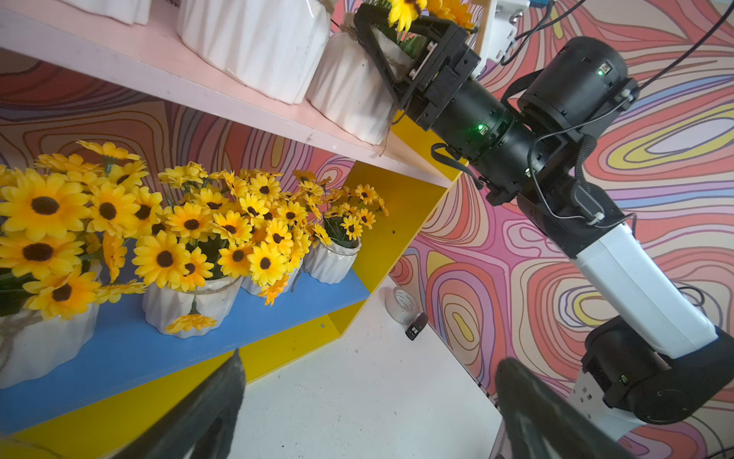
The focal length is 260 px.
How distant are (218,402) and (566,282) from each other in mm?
805

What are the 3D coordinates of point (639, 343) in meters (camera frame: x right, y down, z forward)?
(0.320, 0.130, 0.302)

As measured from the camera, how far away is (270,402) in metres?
0.41

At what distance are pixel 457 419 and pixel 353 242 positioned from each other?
18.39 inches

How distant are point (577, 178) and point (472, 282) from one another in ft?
2.01

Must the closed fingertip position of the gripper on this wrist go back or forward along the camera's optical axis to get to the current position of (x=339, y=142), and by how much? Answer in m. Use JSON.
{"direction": "forward", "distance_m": 0.115}

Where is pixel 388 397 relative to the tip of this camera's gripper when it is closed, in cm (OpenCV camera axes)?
(4.2, 28.5, 43.8)

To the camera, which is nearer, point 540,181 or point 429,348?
point 540,181

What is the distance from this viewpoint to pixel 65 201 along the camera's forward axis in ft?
0.51

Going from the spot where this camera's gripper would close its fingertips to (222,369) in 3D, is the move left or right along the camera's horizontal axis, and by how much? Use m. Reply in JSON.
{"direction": "left", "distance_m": 0.048}

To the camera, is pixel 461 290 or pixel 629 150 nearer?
pixel 629 150

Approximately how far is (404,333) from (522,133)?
59.3 centimetres

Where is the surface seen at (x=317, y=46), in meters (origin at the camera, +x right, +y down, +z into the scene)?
(-0.037, -0.120, 0.184)

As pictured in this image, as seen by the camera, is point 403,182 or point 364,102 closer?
point 364,102

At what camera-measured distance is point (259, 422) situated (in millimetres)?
383

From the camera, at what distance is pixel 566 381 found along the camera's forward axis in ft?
2.17

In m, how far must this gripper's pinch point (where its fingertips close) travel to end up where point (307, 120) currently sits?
0.17

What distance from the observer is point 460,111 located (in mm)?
231

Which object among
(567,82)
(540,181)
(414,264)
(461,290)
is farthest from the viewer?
(414,264)

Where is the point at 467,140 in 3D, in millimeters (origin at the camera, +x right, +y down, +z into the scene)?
(95, -77, 246)

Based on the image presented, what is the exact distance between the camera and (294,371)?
46.7 cm

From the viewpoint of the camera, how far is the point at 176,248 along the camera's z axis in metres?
0.19

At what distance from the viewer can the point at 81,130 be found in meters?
0.40

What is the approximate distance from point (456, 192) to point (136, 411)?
2.738 ft

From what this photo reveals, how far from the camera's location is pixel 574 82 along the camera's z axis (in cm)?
21.6

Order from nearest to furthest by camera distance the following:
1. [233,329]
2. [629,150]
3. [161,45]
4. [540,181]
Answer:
[161,45], [540,181], [233,329], [629,150]

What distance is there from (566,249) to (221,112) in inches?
12.92
